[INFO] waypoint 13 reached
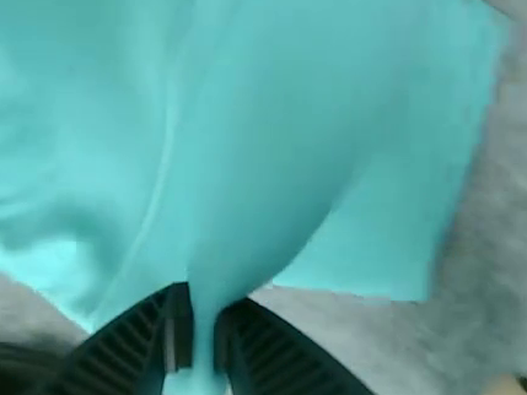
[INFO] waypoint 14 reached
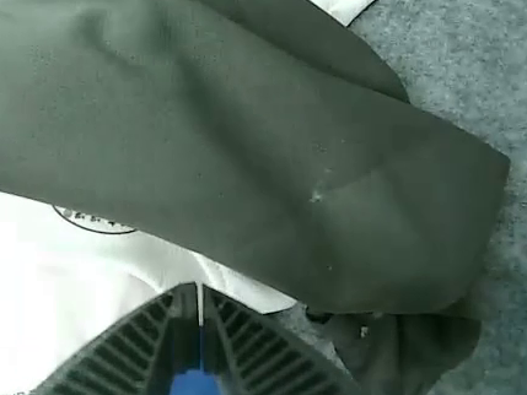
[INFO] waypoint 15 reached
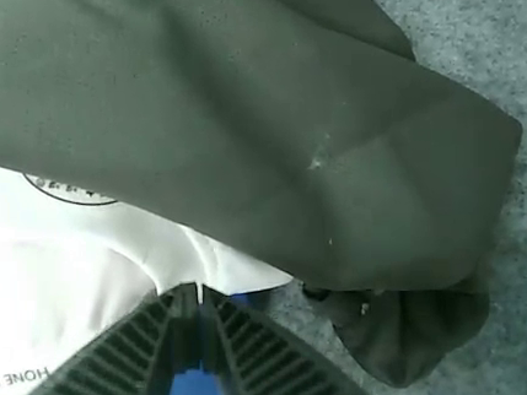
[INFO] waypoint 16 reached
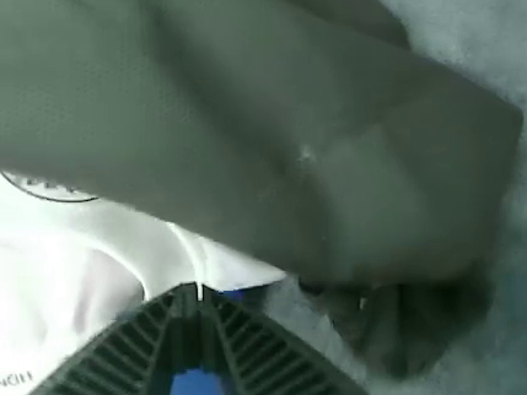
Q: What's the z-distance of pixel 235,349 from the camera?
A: Approximately 106 mm.
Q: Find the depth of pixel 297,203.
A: Estimated at 152 mm.
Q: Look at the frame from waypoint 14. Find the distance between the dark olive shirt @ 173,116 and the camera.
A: Close to 159 mm.
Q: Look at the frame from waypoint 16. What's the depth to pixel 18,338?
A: It's about 143 mm away.
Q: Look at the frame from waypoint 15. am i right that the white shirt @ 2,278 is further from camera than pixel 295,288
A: Nope.
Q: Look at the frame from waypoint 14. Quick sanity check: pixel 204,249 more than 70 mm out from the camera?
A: Yep.
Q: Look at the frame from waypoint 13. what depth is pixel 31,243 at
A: 194 mm from the camera.
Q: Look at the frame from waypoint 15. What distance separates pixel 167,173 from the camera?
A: Close to 140 mm.
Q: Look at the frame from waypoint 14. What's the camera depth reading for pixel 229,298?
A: It's roughly 125 mm from the lens.
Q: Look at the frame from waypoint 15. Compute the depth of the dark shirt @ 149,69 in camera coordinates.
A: Looks like 142 mm.
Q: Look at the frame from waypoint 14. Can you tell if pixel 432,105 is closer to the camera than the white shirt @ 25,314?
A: Nope.
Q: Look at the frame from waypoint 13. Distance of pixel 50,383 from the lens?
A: About 92 mm.
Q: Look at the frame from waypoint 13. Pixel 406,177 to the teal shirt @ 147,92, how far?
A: roughly 95 mm
